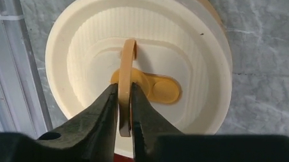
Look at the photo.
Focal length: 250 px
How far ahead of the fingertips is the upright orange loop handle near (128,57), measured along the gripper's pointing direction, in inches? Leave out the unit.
0.2
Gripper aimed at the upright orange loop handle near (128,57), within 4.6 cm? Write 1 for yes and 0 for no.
1
